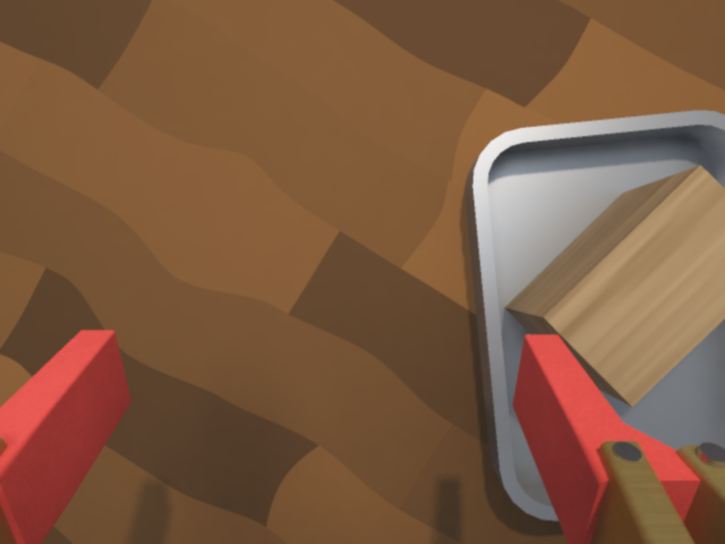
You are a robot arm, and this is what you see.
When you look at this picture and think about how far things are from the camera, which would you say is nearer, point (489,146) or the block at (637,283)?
the block at (637,283)
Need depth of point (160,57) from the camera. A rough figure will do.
about 9 inches
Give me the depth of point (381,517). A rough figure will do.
about 9 inches
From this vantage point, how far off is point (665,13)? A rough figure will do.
about 9 inches
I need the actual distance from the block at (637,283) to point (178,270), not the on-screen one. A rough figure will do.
about 7 inches
